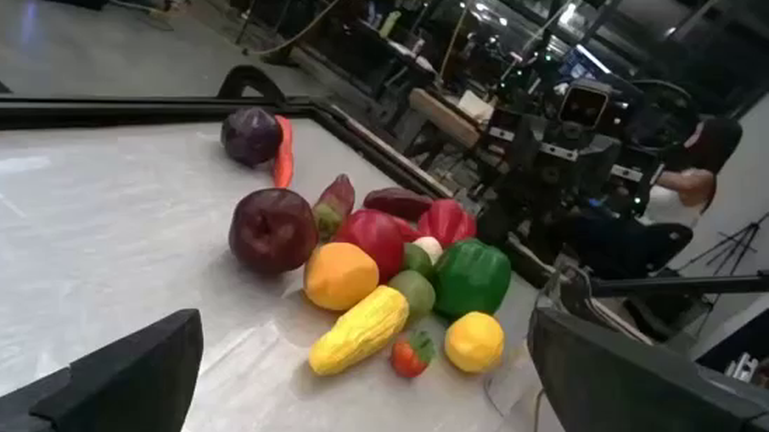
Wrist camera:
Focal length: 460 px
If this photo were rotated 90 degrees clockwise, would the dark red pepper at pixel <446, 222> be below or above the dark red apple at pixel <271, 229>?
Below
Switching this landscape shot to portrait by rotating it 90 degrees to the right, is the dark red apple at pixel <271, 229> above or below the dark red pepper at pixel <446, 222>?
Above
